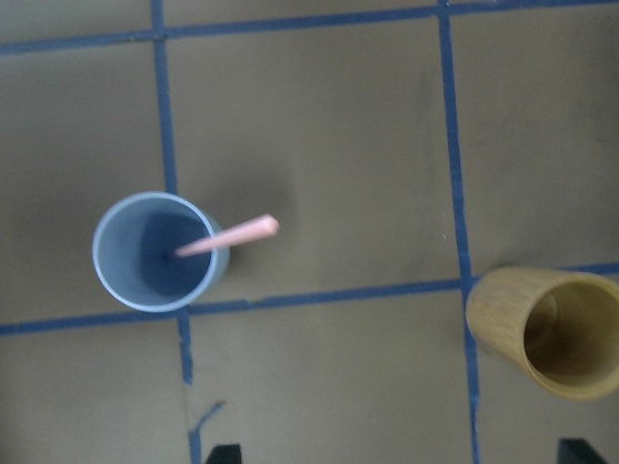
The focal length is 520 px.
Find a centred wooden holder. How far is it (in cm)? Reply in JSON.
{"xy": [569, 326], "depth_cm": 41.2}
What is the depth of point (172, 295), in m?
0.40
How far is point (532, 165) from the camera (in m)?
0.45
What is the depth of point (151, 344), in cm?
44.3
